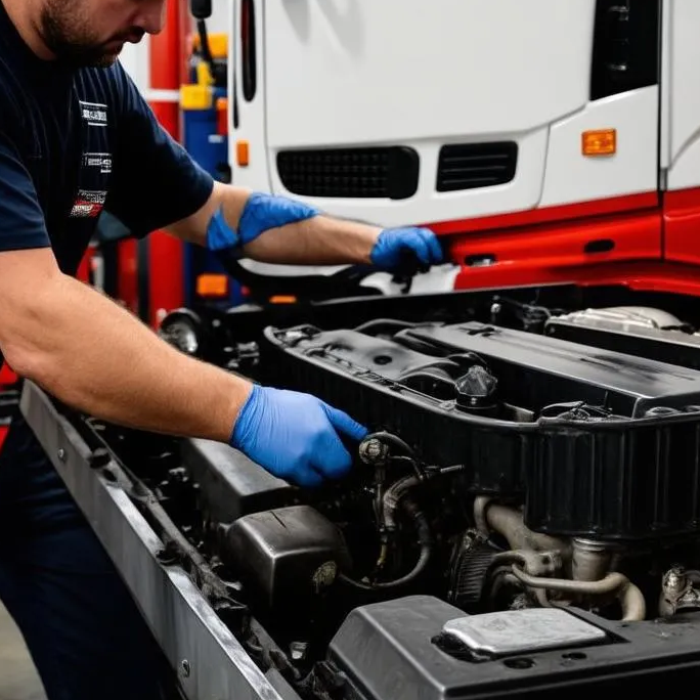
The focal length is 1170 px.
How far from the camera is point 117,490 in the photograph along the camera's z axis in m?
1.98

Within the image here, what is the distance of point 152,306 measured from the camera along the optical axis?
6.81 metres

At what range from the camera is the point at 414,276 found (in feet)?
9.27

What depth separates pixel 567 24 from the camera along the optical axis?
2.57m

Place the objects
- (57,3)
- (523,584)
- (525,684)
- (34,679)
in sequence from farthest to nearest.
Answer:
(34,679) → (57,3) → (523,584) → (525,684)

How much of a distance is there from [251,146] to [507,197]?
958 mm

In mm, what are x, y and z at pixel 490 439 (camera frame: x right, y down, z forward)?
(171, 108, 1433)

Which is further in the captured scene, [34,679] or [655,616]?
[34,679]

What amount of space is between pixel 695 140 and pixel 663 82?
141 millimetres

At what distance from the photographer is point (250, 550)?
62.3 inches

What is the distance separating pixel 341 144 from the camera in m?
3.11

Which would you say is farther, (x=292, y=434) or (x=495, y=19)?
(x=495, y=19)

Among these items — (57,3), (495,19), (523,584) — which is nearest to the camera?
(523,584)

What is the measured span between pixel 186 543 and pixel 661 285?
4.21 ft

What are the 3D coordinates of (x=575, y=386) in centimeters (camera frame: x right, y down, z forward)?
(30, 5, 156)

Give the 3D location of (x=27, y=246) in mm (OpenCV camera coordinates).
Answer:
(-425, -136, 1519)

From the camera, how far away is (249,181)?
3.45 m

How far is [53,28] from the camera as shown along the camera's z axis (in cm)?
173

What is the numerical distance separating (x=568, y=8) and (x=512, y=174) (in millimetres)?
401

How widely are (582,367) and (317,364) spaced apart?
1.56 ft

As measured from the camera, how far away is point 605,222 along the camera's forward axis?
261cm

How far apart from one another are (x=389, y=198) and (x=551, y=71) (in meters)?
0.59
